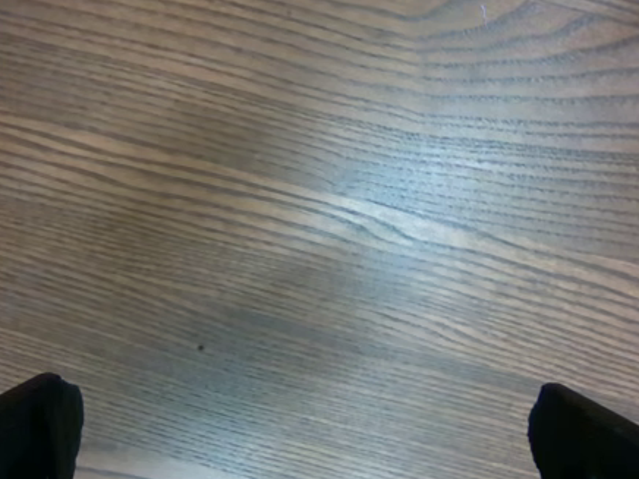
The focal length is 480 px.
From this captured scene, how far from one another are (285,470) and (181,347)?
9.0cm

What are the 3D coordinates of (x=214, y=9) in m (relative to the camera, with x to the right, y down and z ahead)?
(-0.054, -0.119, 0.243)

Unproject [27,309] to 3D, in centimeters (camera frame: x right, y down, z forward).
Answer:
(-15.9, 3.8, 25.1)

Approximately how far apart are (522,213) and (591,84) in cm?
7.6

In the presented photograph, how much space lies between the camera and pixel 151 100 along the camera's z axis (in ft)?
0.80

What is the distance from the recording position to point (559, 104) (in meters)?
0.25

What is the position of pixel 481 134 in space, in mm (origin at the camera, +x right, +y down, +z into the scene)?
(85, -56, 253)

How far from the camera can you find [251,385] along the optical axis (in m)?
0.26

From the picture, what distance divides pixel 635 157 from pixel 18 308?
34.1cm

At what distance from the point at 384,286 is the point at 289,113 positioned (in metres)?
0.10

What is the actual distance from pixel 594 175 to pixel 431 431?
16.4cm

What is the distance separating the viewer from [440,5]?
0.25 m

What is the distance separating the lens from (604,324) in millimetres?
264

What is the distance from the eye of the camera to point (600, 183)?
0.844 feet

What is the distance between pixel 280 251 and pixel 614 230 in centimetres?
18.0

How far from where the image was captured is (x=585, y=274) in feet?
0.86

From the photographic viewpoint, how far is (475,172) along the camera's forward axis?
0.25 meters

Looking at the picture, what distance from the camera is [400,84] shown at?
9.81 inches
